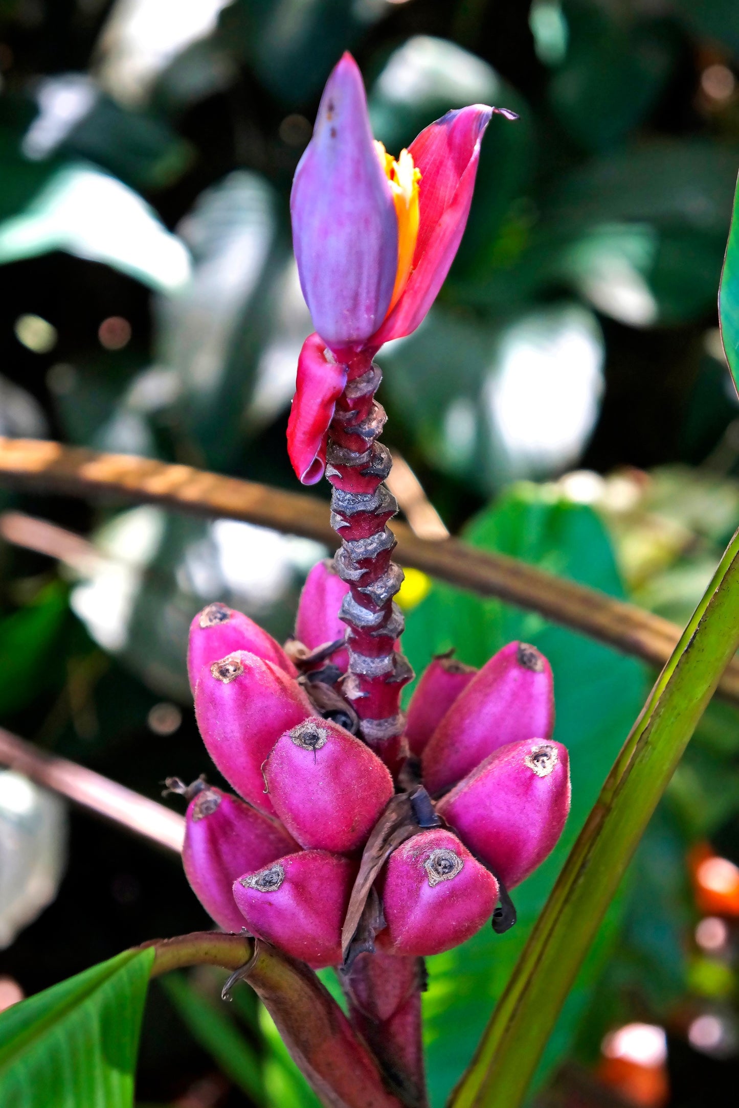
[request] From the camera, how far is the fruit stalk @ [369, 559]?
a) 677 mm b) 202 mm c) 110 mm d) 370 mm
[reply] d)
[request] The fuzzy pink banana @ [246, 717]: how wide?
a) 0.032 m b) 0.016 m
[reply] a)
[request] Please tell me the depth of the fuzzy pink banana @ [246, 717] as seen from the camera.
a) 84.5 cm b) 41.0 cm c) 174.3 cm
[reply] b)
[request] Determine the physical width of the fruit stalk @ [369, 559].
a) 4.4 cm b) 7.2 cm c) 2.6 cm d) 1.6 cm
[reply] d)
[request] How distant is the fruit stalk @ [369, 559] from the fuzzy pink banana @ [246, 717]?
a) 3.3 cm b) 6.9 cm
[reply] b)
